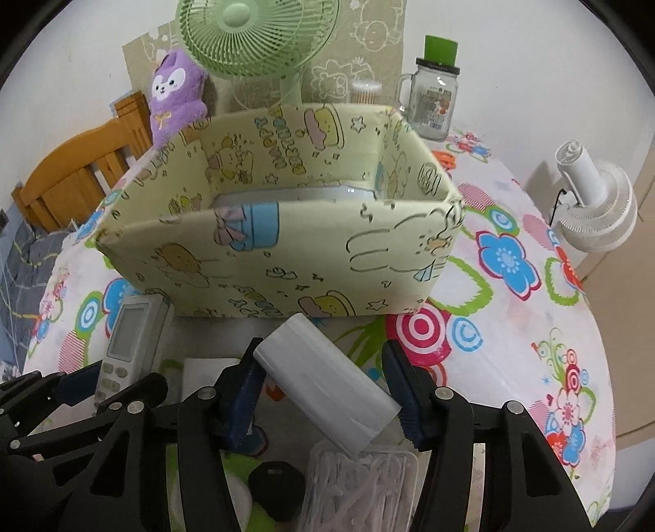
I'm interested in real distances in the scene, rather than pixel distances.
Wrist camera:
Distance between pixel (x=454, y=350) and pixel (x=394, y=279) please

7.9 centimetres

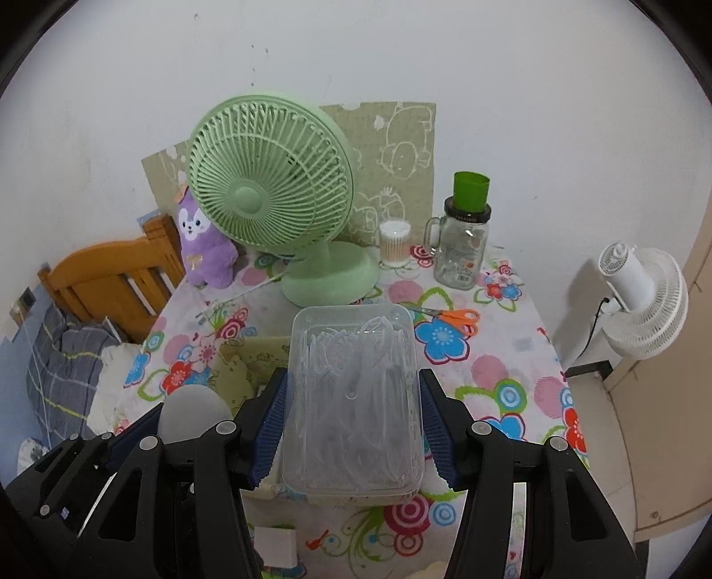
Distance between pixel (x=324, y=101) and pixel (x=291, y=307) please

35.4 centimetres

